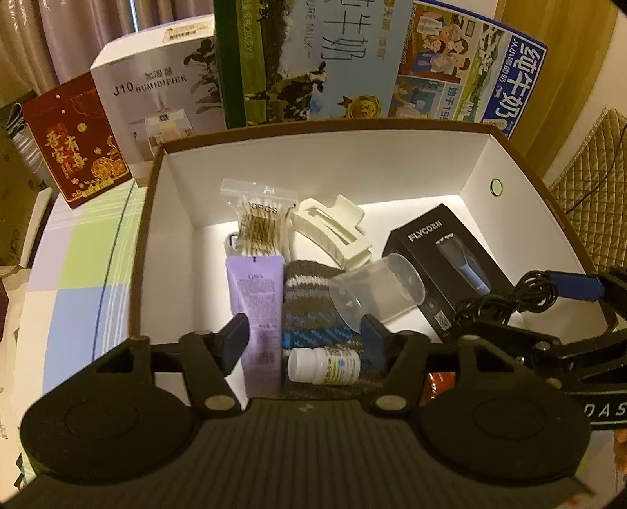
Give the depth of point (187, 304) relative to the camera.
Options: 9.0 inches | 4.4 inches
9.0 inches
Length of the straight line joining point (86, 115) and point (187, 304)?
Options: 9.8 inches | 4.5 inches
9.8 inches
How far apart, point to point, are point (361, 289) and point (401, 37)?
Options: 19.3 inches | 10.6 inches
10.6 inches
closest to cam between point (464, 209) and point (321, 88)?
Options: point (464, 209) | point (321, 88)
point (321, 88)
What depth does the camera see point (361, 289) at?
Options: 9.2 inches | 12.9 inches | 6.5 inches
9.2 inches
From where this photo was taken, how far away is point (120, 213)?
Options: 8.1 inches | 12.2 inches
12.2 inches
